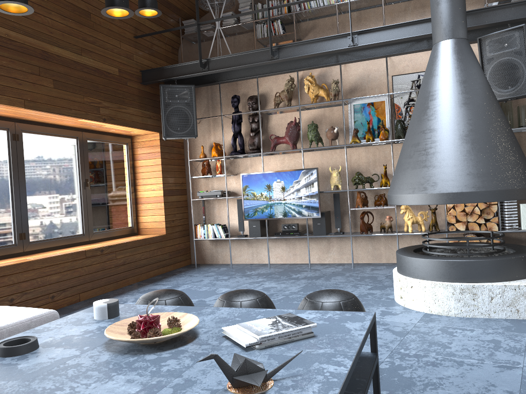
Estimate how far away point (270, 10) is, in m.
6.167
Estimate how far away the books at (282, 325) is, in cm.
187.8
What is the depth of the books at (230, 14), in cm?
643.1
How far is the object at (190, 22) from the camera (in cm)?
661.1
